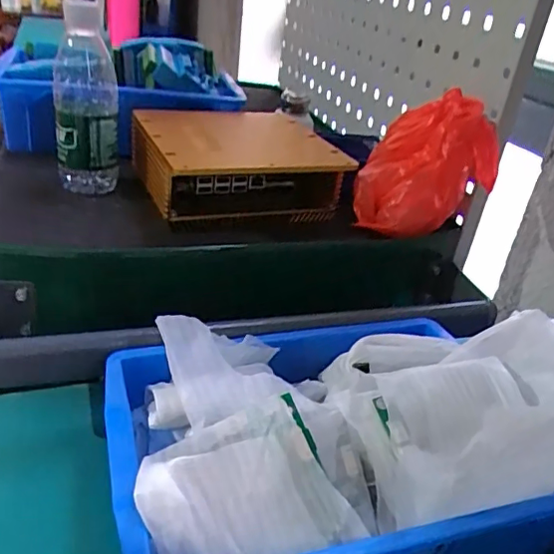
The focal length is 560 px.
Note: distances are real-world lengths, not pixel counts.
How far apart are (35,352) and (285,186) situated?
0.922 ft

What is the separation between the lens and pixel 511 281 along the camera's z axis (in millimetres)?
640

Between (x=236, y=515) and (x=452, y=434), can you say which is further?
(x=452, y=434)

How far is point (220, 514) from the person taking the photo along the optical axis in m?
0.297

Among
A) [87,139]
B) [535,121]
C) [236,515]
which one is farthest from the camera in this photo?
[535,121]

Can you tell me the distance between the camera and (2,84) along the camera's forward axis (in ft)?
1.884

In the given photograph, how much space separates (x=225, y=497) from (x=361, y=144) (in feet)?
1.808

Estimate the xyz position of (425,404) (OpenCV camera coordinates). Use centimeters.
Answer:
(9.4, 8.0, 35.1)

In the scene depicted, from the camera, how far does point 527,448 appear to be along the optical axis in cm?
29.7

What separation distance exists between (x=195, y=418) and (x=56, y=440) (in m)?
0.169

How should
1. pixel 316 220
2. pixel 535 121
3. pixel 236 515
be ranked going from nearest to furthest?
pixel 236 515 → pixel 316 220 → pixel 535 121

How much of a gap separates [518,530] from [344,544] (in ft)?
0.418

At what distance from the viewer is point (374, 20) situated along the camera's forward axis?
0.696 meters

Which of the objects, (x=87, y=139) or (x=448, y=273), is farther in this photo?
(x=448, y=273)

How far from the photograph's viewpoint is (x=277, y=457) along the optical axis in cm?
30.6

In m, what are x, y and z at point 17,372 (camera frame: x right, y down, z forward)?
(-0.192, 0.070, 0.412)

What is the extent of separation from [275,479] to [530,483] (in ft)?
0.504

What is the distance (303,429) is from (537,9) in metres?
0.406

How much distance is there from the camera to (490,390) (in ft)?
1.198

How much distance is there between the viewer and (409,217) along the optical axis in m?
0.538

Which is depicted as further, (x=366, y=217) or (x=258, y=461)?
(x=366, y=217)

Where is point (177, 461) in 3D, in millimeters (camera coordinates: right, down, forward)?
(-54, 102, 305)

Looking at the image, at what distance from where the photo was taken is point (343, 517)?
0.308 metres
